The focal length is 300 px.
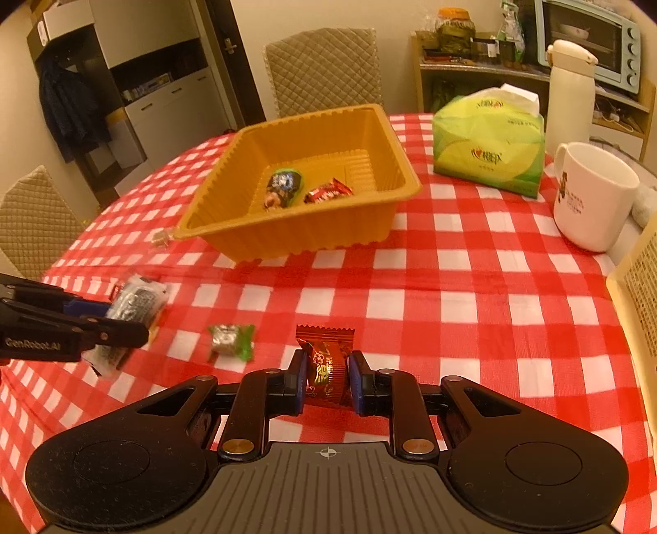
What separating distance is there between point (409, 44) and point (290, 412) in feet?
4.49

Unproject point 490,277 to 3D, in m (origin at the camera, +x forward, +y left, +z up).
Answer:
(0.227, -0.132, 0.005)

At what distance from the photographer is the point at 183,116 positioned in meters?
2.25

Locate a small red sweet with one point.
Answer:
(329,193)

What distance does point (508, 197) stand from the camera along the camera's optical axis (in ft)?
0.96

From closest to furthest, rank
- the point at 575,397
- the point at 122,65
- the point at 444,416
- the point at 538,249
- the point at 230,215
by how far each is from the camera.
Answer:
the point at 444,416
the point at 575,397
the point at 538,249
the point at 230,215
the point at 122,65

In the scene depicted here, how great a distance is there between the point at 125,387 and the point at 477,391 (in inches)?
10.96

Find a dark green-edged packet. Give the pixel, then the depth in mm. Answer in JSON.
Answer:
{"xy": [283, 185], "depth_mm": 361}

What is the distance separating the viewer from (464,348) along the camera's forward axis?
19.3 cm

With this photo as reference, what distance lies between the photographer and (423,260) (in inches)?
10.00

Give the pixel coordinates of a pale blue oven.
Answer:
(591, 41)

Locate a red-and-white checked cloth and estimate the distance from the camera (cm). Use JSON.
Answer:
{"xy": [472, 288], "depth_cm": 22.4}

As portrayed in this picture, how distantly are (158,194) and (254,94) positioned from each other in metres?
2.94

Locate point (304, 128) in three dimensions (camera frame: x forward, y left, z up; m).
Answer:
(0.415, 0.035, 0.231)

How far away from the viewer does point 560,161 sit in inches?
9.45

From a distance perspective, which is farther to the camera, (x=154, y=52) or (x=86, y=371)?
(x=154, y=52)

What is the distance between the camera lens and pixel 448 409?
0.257 ft

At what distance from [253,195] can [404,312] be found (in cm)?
26.6

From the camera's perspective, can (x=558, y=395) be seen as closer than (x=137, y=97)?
Yes

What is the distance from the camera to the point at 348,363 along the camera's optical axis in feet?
0.43

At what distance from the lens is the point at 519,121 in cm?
24.4
